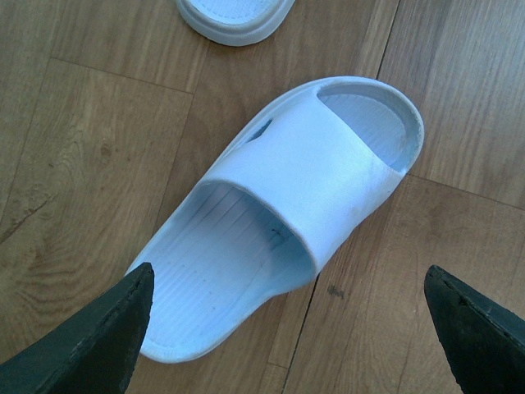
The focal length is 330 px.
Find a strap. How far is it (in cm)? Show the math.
Location: (303, 164)
Opposite edges: (256, 139), (355, 226)
Apparent size = √((355 - 256)² + (226 - 139)²) = 132 px
Physical size ≈ 7.8 cm
Distance = focal length · physical size / apparent size = 330 · 7.8 / 132 = 19.5 cm
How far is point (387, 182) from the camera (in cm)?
20.1
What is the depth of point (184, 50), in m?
0.238
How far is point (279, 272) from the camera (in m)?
0.215
